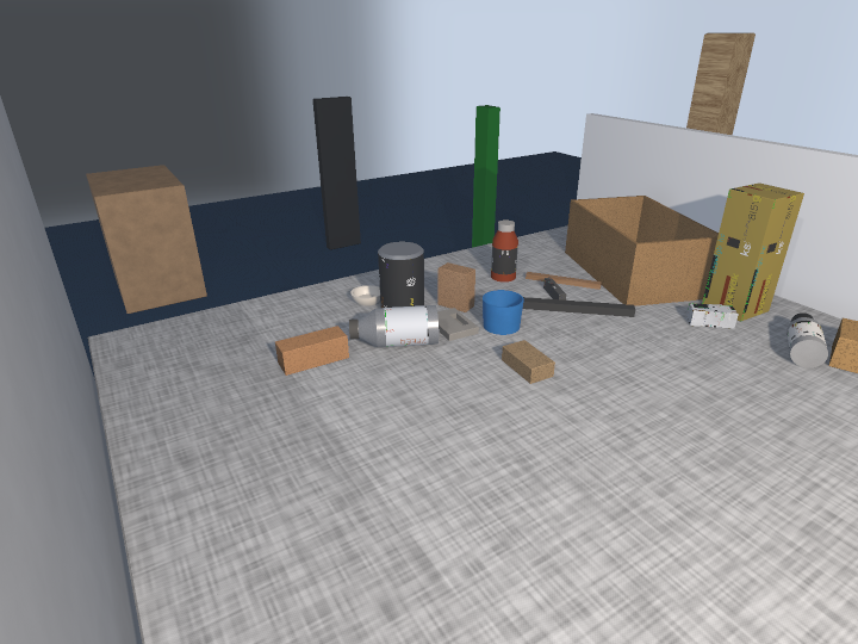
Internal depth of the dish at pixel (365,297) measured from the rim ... 0.5 inches
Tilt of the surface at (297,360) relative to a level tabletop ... 90°
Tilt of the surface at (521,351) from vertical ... 89°
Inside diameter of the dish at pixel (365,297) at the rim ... 1.9 inches
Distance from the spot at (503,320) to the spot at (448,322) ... 3.4 inches
